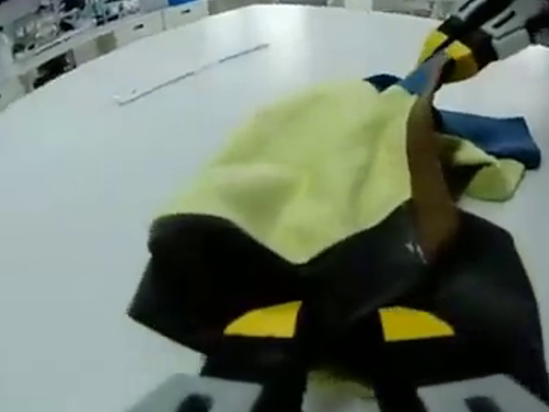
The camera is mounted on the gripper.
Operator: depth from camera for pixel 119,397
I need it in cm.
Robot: 12.6 cm
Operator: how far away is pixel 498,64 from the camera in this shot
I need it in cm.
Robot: 37.0 cm
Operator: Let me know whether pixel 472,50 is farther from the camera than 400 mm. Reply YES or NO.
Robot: NO
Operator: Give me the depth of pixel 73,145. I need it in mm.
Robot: 349 mm
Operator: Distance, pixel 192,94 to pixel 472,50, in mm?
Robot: 336 mm
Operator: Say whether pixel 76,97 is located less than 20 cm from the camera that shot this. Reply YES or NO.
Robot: NO
